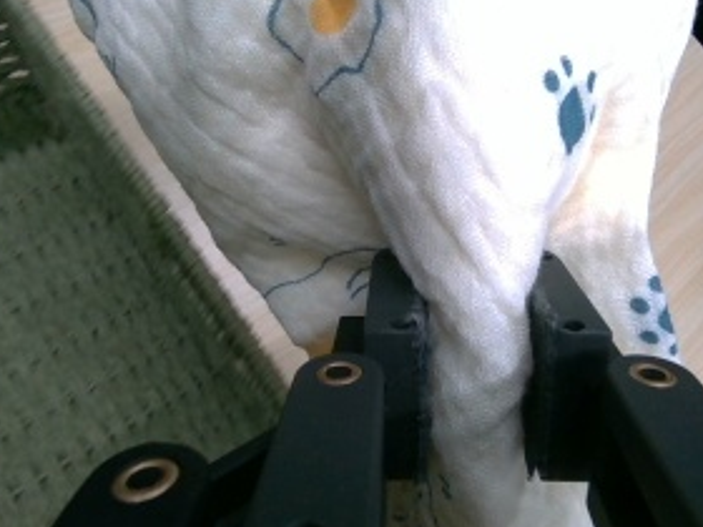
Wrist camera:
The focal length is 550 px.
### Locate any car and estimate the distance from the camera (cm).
No car in view, so I can't say.

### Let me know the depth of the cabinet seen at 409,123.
I don't see any cabinet in this image.

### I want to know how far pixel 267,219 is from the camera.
10.0 cm.

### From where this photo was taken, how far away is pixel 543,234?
8.4 cm.

